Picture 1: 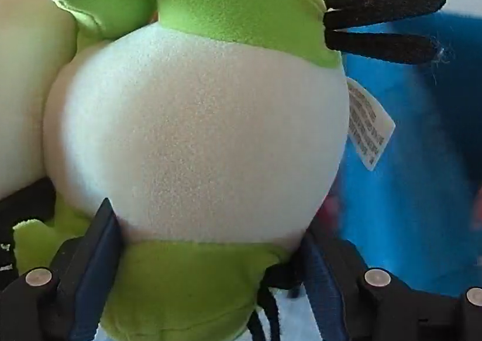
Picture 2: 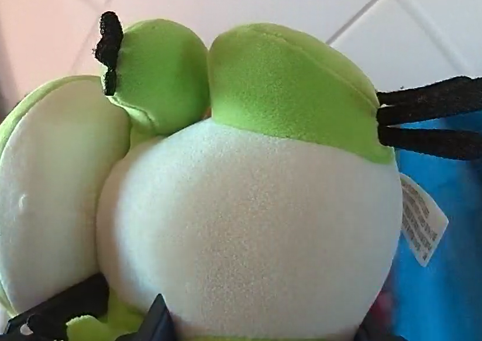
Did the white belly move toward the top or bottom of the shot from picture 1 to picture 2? bottom
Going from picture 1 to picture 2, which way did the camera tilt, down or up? up
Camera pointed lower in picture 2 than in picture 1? no
